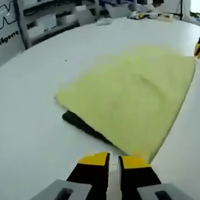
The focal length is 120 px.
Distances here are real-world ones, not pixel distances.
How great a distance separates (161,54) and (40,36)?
1934mm

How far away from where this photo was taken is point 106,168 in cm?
8.4

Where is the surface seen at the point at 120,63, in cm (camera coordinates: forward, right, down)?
(31.6, 5.5, -9.9)

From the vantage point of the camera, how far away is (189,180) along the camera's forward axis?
0.099m

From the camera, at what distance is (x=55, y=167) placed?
149 millimetres

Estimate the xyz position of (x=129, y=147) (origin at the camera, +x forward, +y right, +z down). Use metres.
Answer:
(0.152, 0.039, 0.065)

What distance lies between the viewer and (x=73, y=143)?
175 mm

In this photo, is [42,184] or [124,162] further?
[42,184]

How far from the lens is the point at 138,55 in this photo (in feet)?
1.116

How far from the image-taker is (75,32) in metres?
0.771

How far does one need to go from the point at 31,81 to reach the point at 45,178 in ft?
0.976

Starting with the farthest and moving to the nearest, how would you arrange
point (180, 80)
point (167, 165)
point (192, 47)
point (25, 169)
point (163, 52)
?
point (192, 47)
point (163, 52)
point (180, 80)
point (25, 169)
point (167, 165)

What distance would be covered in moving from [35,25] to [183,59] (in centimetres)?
246.8

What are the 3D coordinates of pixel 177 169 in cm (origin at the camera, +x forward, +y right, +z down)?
(11.6, 9.9, 9.4)

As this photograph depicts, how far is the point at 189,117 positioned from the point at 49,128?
251 millimetres

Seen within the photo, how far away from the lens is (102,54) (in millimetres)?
389

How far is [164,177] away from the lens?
4.51 inches

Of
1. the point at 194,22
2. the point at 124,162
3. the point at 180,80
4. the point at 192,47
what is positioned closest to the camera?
the point at 124,162

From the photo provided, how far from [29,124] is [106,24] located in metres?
0.937

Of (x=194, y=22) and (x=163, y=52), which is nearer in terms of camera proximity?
(x=163, y=52)

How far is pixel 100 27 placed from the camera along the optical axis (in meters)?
0.789

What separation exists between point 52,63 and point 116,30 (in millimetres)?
462

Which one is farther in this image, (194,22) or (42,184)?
(194,22)
